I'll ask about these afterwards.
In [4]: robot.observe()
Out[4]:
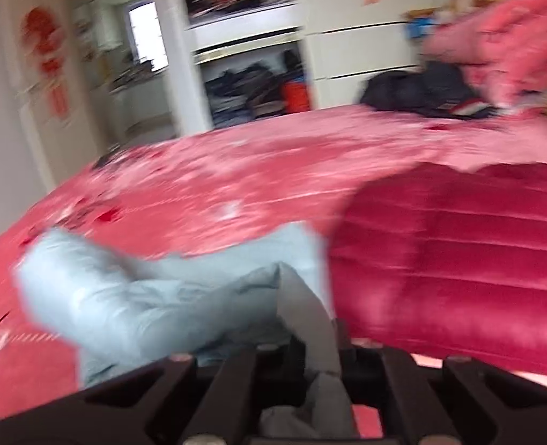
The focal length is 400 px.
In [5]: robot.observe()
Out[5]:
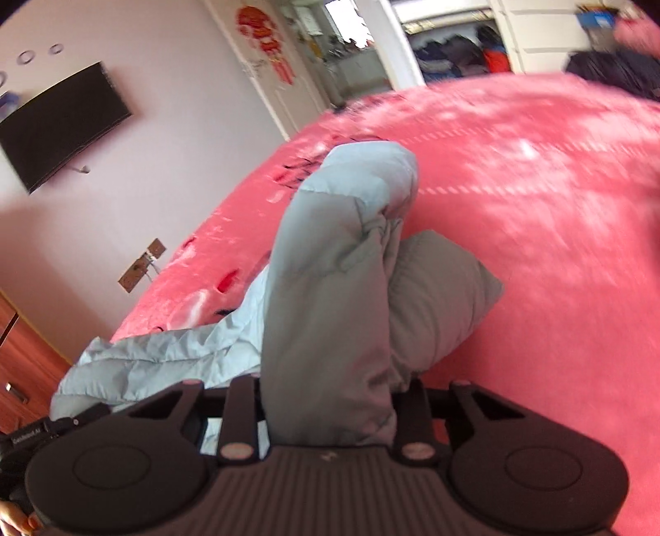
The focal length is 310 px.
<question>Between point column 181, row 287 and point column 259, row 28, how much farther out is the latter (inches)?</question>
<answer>50.9 in</answer>
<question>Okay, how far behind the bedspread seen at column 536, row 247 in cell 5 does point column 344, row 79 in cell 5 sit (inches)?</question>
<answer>171.7 in</answer>
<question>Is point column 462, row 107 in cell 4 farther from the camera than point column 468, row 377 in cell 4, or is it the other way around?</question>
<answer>Point column 462, row 107 in cell 4</answer>
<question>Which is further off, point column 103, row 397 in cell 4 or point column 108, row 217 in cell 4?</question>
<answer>Point column 108, row 217 in cell 4</answer>
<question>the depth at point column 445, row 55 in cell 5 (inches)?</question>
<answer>65.0 in</answer>
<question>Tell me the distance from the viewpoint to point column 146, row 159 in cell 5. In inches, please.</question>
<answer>54.2 in</answer>
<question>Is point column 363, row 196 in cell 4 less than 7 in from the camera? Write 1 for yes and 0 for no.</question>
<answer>0</answer>
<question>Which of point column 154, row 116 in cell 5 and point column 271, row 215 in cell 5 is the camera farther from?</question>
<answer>Point column 154, row 116 in cell 5</answer>
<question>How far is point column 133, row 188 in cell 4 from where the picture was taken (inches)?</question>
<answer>42.7 in</answer>
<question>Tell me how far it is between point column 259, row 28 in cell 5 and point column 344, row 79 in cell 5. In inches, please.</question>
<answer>131.0 in</answer>
